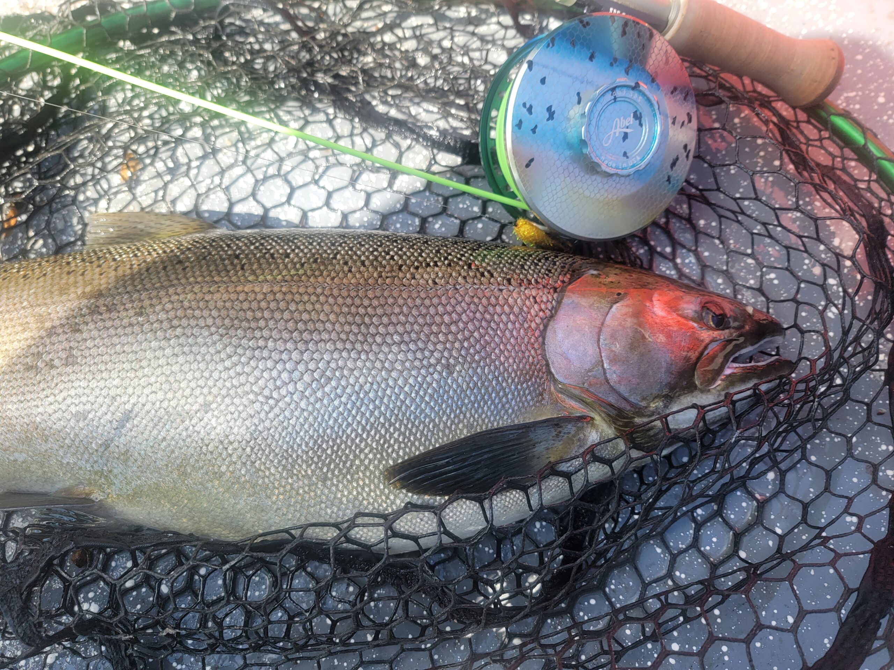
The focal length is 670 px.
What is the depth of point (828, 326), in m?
0.38
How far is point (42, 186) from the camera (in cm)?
38.7
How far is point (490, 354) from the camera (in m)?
0.30
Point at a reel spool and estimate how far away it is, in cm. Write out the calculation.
Position in the image: (591, 126)
Endpoints: (543, 221), (645, 24)
Size in the image = √((645 - 543)² + (221 - 24)²) = 222 px
Actual size ≈ 10.3 cm
Depth = focal length · actual size / size in the image = 670 · 10.3 / 222 = 31.1 cm
